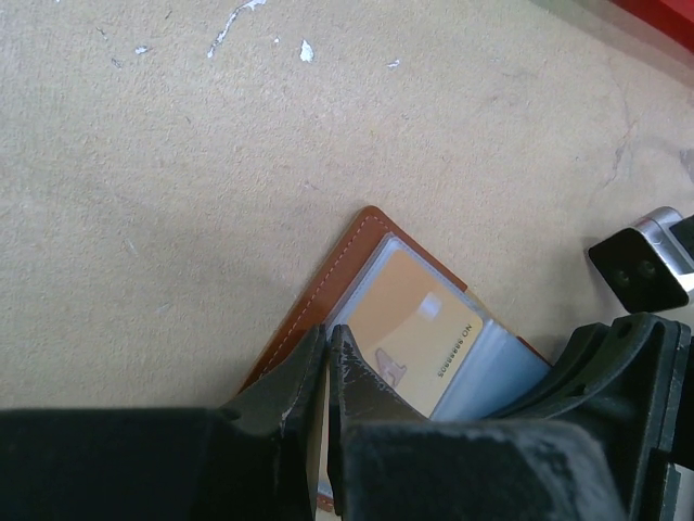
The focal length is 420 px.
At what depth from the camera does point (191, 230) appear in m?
0.134

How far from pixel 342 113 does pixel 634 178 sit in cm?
19.2

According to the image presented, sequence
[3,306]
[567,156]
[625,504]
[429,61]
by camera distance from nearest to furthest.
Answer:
[3,306], [625,504], [429,61], [567,156]

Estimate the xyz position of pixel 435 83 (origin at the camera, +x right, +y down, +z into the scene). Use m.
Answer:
(0.034, -0.075, 0.174)

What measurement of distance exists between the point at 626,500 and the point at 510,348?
2.71 inches

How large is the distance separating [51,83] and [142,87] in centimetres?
2.3

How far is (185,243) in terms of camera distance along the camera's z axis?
0.133 meters

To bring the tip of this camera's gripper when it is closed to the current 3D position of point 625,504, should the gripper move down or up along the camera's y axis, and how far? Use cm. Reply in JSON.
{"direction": "down", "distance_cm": 5.5}

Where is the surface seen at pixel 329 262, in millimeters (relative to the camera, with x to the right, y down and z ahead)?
(-9, -1, 156)

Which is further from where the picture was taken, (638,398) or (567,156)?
(567,156)

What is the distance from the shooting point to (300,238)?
151mm

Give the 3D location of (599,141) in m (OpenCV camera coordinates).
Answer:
(0.134, -0.066, 0.227)

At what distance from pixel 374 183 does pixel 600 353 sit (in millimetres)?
115

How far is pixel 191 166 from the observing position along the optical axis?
0.435 ft

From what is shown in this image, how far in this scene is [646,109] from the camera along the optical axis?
246 millimetres

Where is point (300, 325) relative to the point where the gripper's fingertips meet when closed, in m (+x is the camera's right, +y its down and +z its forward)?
(-0.010, -0.003, 0.004)

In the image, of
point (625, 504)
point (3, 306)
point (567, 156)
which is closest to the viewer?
point (3, 306)

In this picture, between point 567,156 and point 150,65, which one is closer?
point 150,65

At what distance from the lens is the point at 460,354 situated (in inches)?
6.98

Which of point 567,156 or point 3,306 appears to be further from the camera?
point 567,156

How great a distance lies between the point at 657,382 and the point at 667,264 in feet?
0.204

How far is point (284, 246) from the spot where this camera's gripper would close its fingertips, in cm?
3.5

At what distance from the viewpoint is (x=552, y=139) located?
0.209 metres

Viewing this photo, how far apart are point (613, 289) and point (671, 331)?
6.8 centimetres

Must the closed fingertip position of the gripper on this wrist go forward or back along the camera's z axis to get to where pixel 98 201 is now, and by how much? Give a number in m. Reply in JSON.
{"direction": "back", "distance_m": 0.027}

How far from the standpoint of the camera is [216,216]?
0.137m

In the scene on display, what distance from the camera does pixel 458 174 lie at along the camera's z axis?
0.599ft
